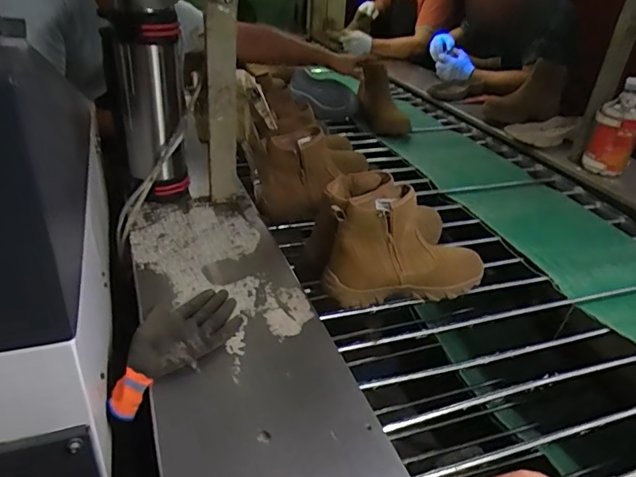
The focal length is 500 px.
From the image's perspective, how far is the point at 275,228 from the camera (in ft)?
3.42

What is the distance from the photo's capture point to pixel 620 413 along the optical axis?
2.189ft

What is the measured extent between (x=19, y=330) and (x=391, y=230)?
50.5cm

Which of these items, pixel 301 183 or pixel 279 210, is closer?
pixel 301 183

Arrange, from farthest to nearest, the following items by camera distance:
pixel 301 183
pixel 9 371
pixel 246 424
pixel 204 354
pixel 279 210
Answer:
pixel 279 210
pixel 301 183
pixel 204 354
pixel 246 424
pixel 9 371

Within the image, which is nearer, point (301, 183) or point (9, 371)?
point (9, 371)

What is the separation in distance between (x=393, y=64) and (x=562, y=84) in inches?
31.59

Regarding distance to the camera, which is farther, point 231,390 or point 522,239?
point 522,239

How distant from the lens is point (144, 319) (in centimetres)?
67.5

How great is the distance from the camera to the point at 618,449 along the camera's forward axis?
630 millimetres

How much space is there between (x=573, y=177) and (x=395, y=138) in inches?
19.99

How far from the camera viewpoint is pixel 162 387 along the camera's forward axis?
61.6 cm

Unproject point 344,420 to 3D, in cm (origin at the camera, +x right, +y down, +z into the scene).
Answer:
(3.0, 20.9, 58.1)

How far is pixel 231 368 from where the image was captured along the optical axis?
0.63 metres

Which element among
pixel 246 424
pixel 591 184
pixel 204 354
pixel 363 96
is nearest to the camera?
pixel 246 424

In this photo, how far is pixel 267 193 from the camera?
1025 mm

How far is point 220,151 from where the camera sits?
97.0cm

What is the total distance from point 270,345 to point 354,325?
478 millimetres

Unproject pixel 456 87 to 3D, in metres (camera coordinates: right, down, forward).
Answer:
(0.508, -0.555, 1.853)

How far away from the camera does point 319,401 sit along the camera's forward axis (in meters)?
0.60

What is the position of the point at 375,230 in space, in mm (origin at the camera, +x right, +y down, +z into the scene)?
(86, -12, 760)

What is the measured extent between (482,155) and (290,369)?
3.655ft

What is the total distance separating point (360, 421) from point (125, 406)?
0.929 ft
